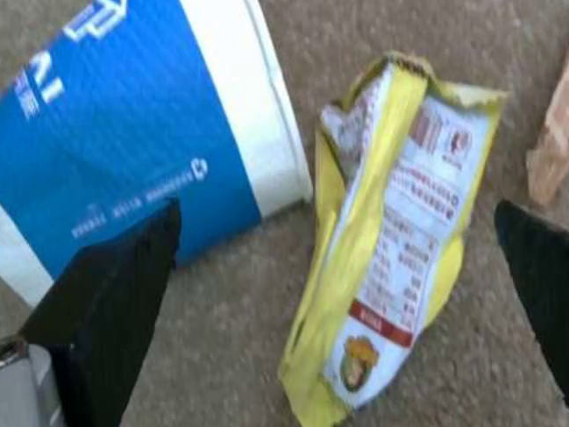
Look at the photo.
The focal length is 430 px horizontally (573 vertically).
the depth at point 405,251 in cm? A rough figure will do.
Approx. 14 centimeters.
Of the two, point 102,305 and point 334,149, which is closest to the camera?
Point 102,305.
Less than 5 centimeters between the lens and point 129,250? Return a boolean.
False
